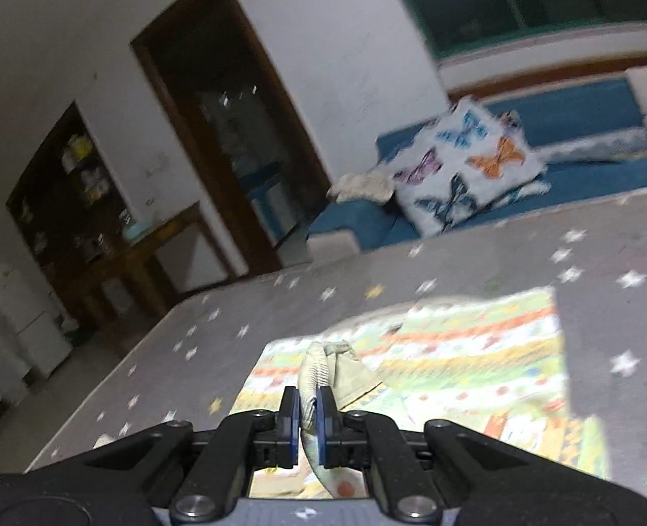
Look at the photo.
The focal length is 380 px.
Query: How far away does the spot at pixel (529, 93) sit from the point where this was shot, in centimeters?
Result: 150.0cm
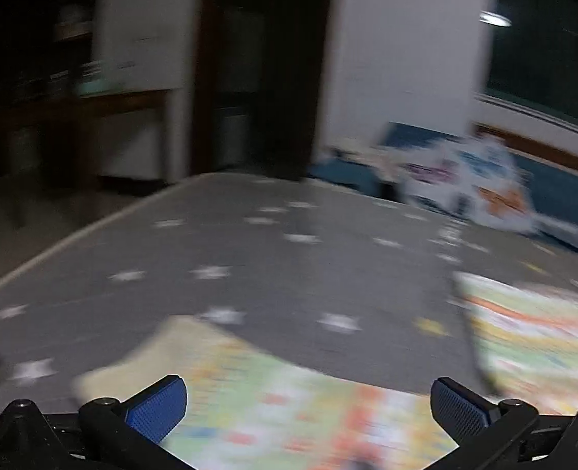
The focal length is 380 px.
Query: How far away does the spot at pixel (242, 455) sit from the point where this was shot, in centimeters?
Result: 15.5cm
